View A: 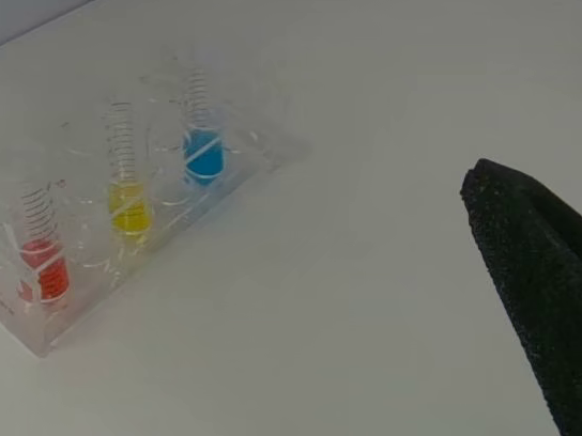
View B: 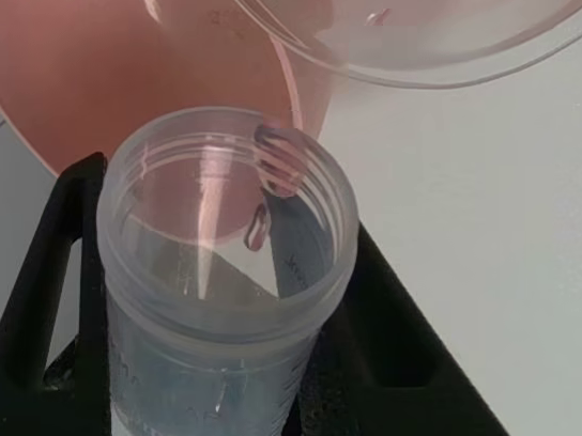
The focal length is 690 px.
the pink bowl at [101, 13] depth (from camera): 27.6 cm
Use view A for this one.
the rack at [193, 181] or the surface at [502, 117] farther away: The surface at [502, 117]
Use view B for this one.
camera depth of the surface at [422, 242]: 31.8 cm
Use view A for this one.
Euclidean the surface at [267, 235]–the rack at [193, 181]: 6.5 cm
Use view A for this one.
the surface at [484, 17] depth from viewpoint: 74.8 cm
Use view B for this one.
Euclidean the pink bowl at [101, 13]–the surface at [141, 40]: 2.1 cm
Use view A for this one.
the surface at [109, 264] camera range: 43.6 cm
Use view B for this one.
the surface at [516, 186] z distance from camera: 27.6 cm
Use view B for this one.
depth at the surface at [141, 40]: 28.6 cm
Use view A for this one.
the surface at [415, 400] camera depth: 43.9 cm
